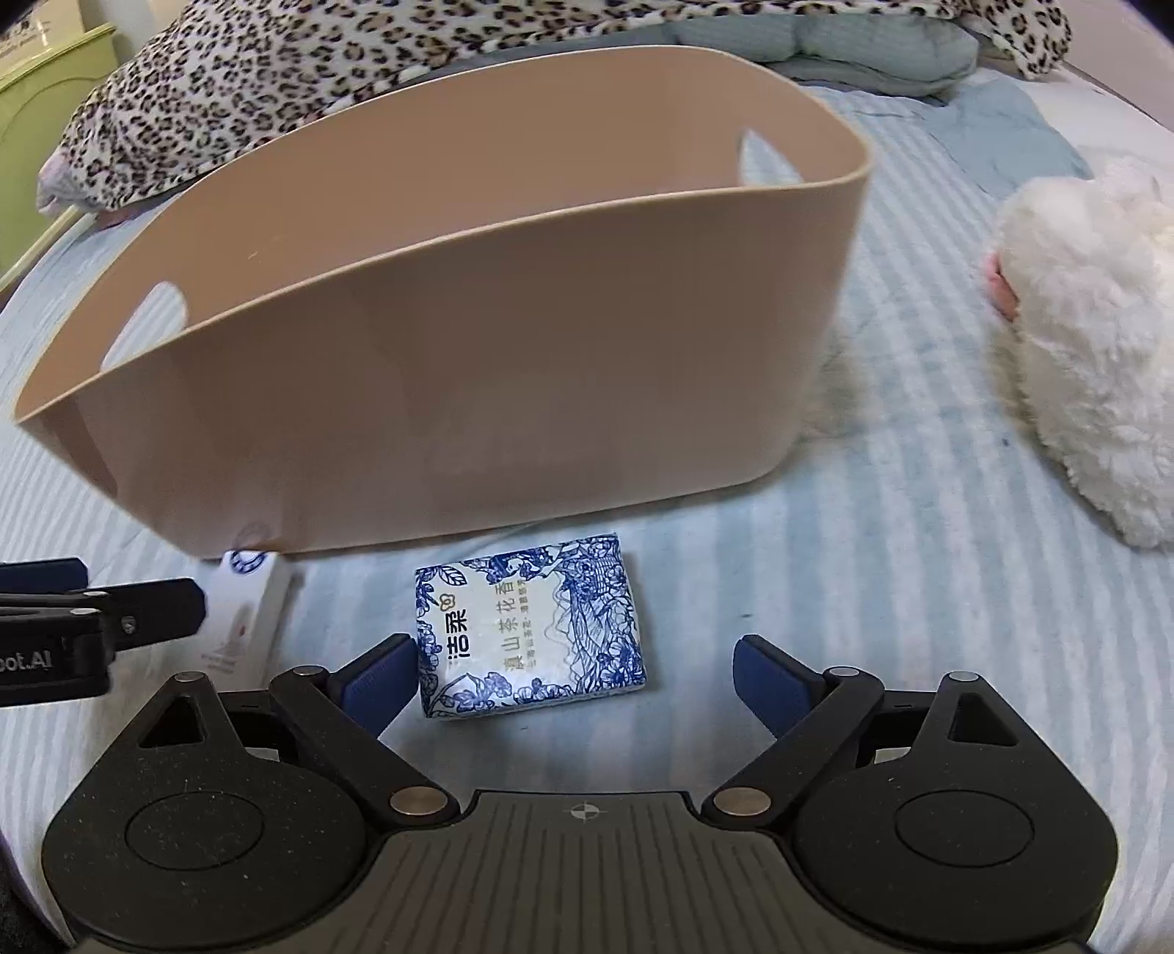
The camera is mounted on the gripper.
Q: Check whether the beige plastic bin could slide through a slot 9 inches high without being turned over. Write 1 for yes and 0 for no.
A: 1
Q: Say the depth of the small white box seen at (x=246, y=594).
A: Estimated at 6.8 inches.
